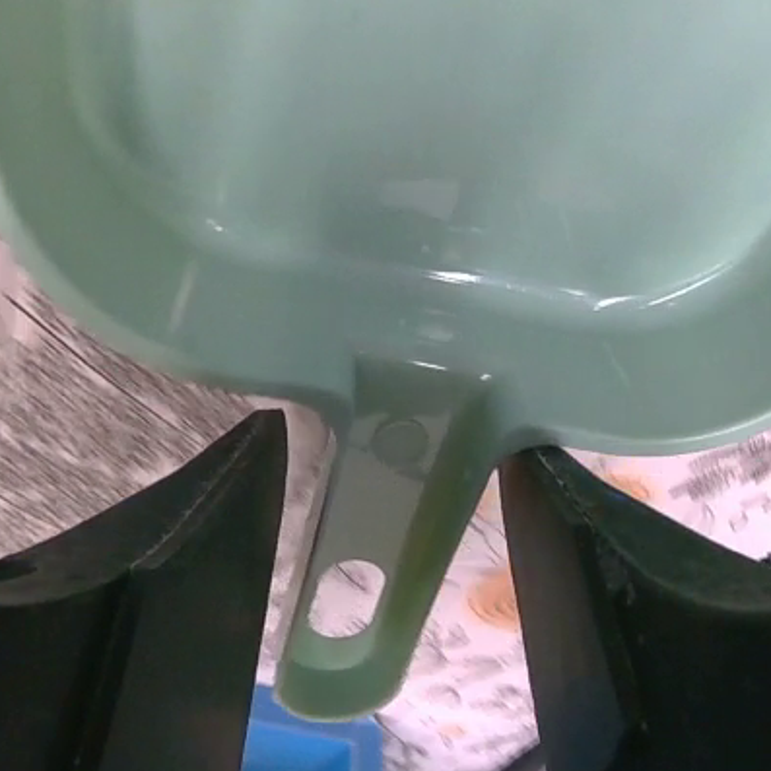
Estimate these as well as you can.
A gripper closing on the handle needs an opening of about 3 centimetres.
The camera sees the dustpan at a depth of 13 centimetres.
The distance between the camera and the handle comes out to 14 centimetres.
